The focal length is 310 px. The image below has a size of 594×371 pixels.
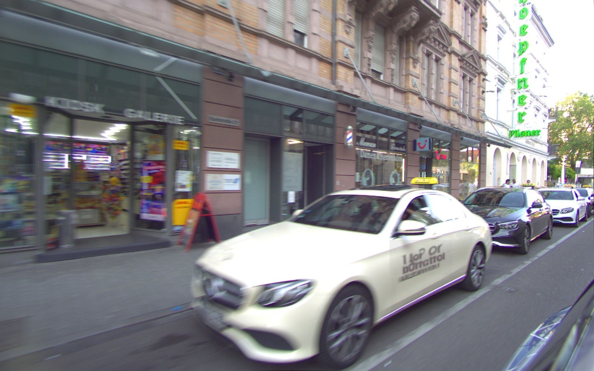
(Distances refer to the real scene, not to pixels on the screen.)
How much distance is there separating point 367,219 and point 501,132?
2070 cm

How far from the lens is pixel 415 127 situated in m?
12.7

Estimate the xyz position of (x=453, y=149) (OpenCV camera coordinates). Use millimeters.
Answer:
(7980, -1559, 15316)

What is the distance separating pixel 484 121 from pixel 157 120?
19.1 metres

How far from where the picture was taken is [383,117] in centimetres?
1127

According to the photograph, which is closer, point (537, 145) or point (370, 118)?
point (370, 118)

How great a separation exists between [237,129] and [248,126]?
38 centimetres

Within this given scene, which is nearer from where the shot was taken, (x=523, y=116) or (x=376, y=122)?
(x=376, y=122)

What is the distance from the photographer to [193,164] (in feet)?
22.3

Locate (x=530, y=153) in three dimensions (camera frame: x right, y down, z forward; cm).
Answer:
(2041, -239, 2640)

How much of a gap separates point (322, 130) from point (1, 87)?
23.0ft

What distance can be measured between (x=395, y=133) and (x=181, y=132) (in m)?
9.24

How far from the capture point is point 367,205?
15.3 ft

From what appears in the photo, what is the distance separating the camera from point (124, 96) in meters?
5.69

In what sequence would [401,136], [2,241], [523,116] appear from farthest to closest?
[523,116]
[401,136]
[2,241]

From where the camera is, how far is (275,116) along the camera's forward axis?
26.4 feet

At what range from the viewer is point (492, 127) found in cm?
1962

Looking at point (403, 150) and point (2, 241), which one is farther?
point (403, 150)

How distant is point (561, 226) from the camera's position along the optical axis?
11096 millimetres

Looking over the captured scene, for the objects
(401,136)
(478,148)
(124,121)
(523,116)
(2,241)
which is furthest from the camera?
(523,116)

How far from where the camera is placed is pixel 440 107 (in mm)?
14837

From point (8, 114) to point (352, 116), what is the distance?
833cm

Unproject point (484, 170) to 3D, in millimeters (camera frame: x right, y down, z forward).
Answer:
(11294, -666, 18169)
